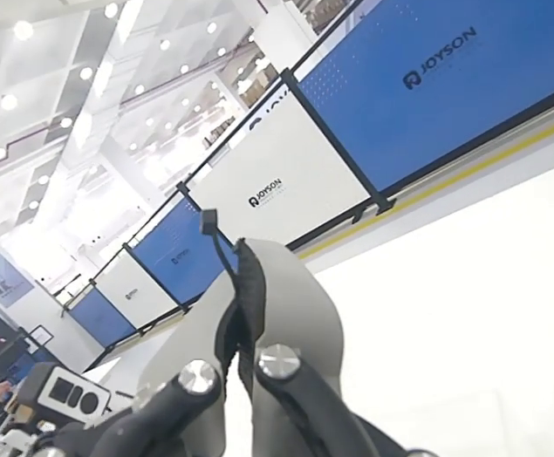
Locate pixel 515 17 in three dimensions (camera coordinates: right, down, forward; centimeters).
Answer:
(106.1, -92.3, 198.1)

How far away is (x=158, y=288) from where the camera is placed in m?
3.83

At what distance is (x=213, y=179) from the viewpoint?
304.6 centimetres

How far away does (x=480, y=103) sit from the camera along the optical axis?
7.167 ft

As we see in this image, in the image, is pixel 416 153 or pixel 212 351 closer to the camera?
pixel 212 351

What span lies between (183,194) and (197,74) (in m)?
5.46

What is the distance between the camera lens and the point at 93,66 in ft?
22.97

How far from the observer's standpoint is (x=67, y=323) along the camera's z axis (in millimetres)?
4640

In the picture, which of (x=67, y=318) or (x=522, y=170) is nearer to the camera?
(x=522, y=170)

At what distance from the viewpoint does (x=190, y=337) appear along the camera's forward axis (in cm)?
10.0

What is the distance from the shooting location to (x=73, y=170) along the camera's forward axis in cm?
699.7

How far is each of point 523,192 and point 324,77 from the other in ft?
6.89

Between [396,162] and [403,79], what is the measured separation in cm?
45.7

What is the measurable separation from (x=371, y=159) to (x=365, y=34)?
66.9 cm

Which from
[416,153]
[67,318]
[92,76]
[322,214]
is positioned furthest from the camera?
[92,76]

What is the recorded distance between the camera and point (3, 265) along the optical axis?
453.5 cm

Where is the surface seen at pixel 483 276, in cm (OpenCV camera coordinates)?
(20.1, 5.0, 39.6)
